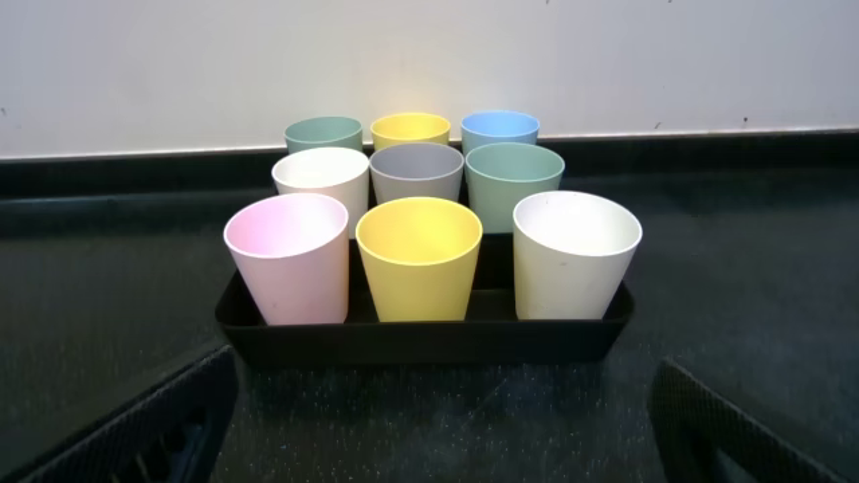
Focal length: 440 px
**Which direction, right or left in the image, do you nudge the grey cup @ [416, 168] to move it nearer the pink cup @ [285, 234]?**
Left

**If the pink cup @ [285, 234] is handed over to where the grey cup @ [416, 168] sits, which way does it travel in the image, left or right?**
Right

